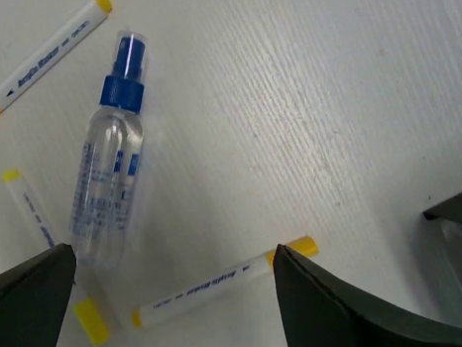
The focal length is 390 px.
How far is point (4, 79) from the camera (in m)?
0.228
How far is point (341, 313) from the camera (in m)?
0.086
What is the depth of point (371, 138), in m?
0.226
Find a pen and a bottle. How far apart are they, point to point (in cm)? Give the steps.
Pen: pixel (95, 11), depth ≈ 22.2 cm
Bottle: pixel (108, 168), depth ≈ 22.2 cm
Difference in the image plane ≈ 9.1 cm
Depth difference = 22.2 - 22.2 = 0.0 cm
Total distance = √(difference in the image plane² + depth difference²) = √(9.1² + 0.0²) = 9.1 cm
